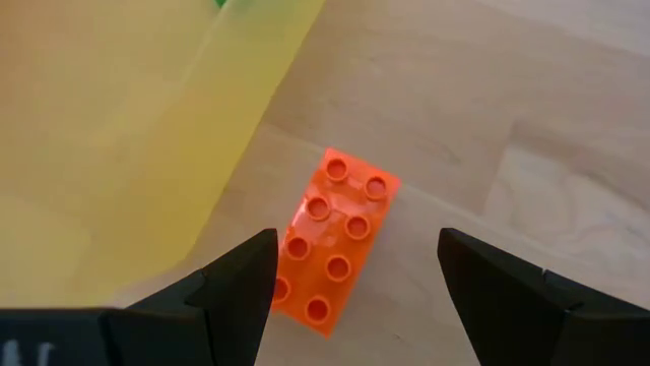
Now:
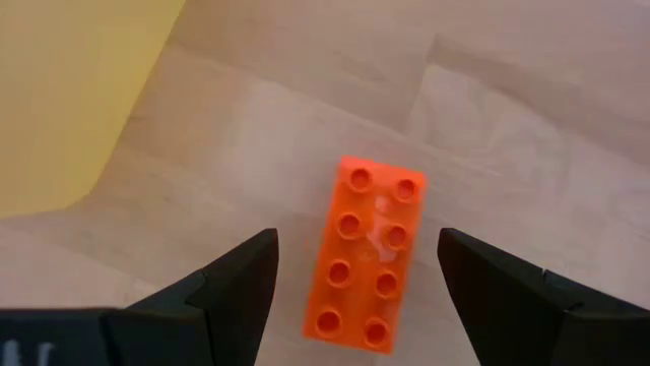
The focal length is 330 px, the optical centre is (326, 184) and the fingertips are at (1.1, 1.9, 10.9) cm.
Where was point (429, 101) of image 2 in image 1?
[509, 184]
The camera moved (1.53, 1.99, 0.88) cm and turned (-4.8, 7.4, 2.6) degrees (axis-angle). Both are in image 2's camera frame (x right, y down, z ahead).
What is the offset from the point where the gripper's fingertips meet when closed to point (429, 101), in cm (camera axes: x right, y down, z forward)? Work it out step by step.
In image 1: (509, 184)
Lens distortion: small
With the camera's turn undone = (509, 184) rotated by (4.8, -7.4, -2.6) degrees = (457, 150)
Shift in y = 150 - 101 = 49 px
Pixels from centre = 150 - 184 = -34 px
Depth = (focal length * move down - pixels from centre * move ahead) / shift = (330 * 1.99 - (-34) * 0.88) / 49 = (656.7 - (-29.92)) / 49 = 686.62 / 49 = 14.0 cm
Right of the camera = (x - centre x) * depth / focal length = (429 - 326) * 14.0 / 330 = 4.4 cm
Down from the camera = (y - centre y) * depth / focal length = (101 - 184) * 14.0 / 330 = -3.5 cm
From the fingertips = (right, down, depth) - fingertips = (4.4, -3.5, 14.0) - (1.1, 1.9, 10.9) = (3.3, -5.4, 3.1) cm
Between the fingers? no
